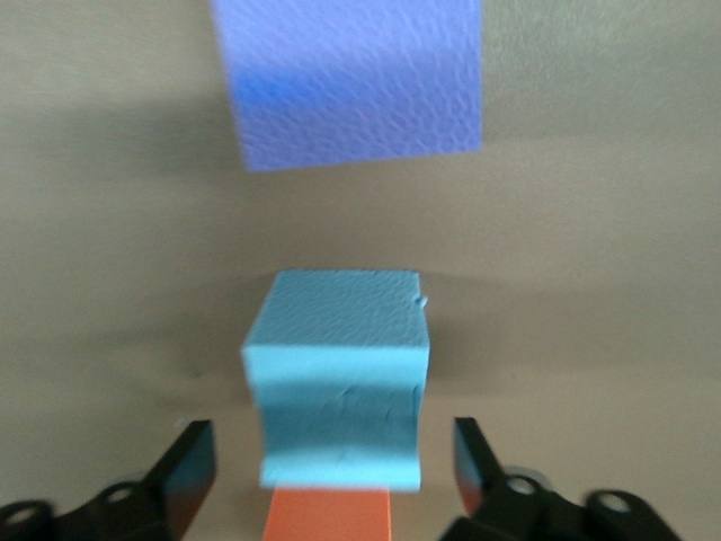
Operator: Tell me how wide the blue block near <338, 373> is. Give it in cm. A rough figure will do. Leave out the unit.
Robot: 6
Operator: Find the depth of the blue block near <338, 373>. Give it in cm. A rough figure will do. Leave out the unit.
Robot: 15
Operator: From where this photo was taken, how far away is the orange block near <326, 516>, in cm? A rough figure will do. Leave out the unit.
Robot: 23
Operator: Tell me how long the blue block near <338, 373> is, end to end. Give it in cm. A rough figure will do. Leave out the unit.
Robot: 9
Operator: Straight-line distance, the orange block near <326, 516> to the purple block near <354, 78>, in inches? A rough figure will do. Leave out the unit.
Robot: 8
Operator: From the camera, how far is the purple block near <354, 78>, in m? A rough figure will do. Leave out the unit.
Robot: 0.16
